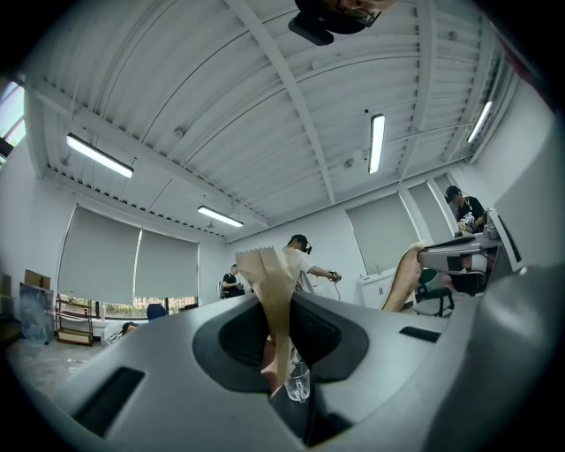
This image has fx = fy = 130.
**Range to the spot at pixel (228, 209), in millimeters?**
Maybe 3031 millimeters.

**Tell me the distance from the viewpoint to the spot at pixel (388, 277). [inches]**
Its depth is about 77.5 inches.

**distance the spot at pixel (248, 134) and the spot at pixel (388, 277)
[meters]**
Around 3.279 meters, point to point.

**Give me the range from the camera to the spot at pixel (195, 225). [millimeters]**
Its depth is about 3531 millimeters.

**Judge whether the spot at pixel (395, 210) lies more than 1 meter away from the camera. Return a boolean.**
True

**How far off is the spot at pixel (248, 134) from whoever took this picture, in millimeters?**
1522 millimeters from the camera.

